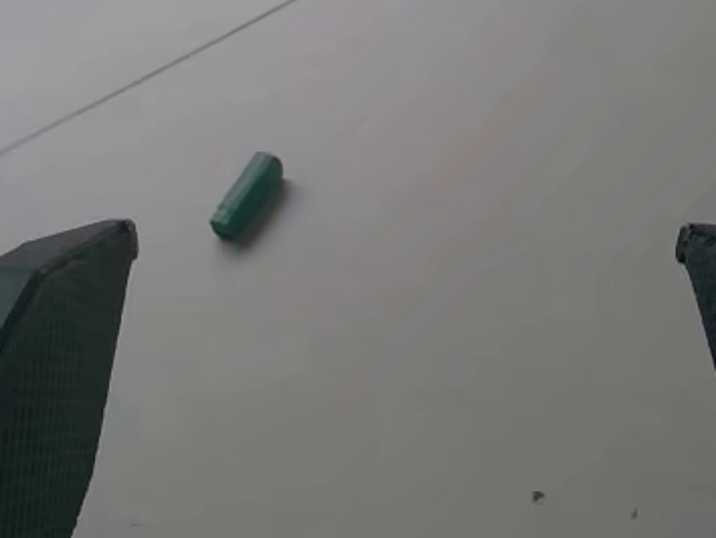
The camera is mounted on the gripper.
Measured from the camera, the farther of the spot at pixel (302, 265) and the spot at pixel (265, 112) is the spot at pixel (265, 112).
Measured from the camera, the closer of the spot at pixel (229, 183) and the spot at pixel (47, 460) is the spot at pixel (47, 460).
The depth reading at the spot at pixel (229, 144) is 10.7 inches.
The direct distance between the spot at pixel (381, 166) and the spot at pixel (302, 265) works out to 1.8 inches.
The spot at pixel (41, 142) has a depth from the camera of 11.2 inches.
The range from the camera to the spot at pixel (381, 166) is 10.1 inches.
